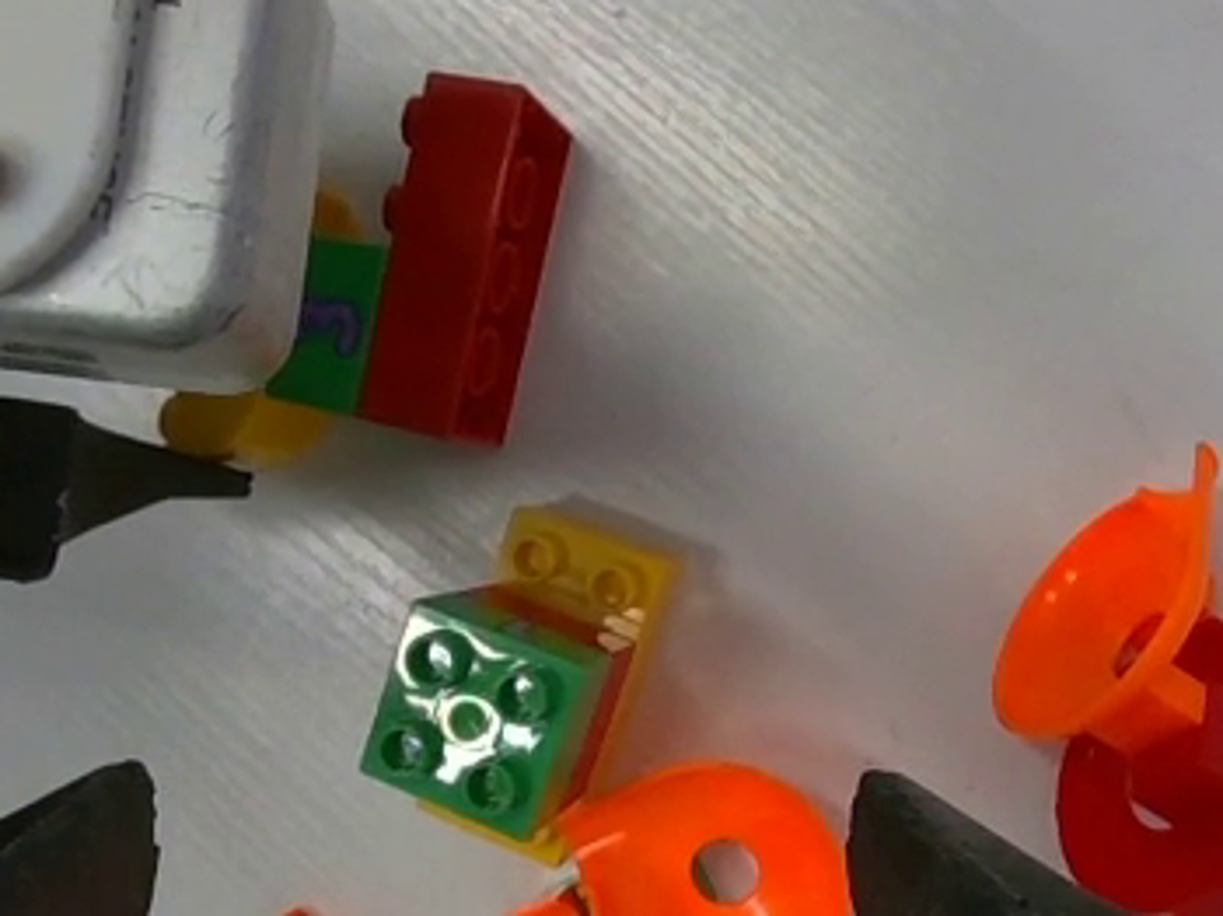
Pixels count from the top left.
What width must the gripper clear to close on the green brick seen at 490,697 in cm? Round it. 3 centimeters
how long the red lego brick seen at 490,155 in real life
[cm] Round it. 6 centimeters
